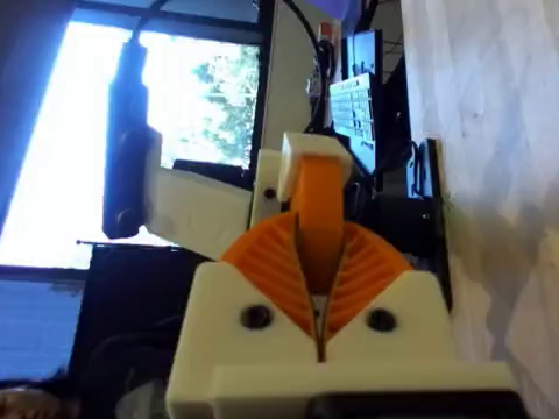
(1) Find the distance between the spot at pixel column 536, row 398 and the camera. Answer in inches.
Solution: 11 inches
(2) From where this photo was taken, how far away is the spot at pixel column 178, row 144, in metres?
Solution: 2.85 metres
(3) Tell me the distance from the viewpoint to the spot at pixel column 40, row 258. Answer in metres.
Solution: 2.41 metres
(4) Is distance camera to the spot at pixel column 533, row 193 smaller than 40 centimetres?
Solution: Yes
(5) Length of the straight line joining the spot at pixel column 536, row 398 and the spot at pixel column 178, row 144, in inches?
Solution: 109 inches
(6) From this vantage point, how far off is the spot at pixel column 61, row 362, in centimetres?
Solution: 214 centimetres
